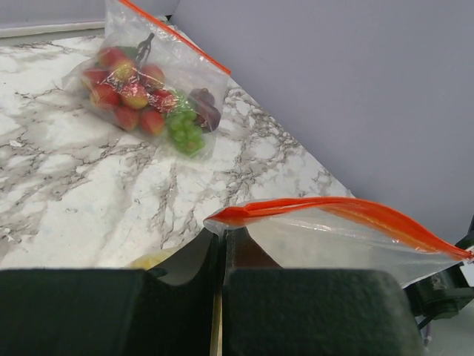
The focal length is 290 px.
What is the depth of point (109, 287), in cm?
3.2
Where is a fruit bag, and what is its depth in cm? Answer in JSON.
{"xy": [149, 81], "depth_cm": 41.9}
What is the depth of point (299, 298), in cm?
3.2
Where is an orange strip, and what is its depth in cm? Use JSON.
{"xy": [138, 11], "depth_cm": 51.0}
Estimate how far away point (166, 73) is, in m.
0.459
